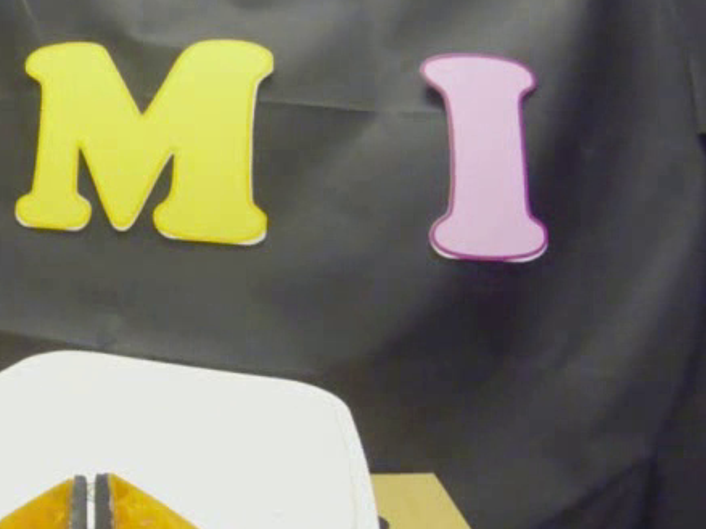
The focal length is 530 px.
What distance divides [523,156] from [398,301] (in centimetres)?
28.3

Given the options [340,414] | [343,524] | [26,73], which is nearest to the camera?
[343,524]

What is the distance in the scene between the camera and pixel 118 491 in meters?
0.13

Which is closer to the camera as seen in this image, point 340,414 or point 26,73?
point 340,414

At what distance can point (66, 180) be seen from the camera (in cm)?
60.3

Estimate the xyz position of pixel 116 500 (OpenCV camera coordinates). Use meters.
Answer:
(-0.059, 0.078, 0.121)

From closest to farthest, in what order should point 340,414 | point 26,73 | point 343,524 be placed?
1. point 343,524
2. point 340,414
3. point 26,73

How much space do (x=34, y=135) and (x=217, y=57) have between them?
0.29m

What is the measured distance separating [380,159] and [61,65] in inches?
18.34

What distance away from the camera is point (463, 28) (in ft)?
2.20

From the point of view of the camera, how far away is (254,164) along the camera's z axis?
2.120 ft

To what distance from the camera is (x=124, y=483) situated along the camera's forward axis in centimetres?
13.3

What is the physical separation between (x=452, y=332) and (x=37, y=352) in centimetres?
58.4

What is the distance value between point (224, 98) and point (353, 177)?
0.668 ft

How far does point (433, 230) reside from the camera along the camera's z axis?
675mm

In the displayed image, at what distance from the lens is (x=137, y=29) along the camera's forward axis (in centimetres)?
60.6

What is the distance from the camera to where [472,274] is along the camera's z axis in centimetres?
69.1

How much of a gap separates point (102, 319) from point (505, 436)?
2.103ft

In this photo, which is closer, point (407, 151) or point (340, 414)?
point (340, 414)

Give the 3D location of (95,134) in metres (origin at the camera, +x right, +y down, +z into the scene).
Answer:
(-0.332, -0.204, 0.605)

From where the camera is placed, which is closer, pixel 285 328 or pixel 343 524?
pixel 343 524

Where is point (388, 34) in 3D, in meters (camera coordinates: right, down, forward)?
(0.083, -0.350, 0.664)

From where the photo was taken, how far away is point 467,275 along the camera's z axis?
0.69 meters
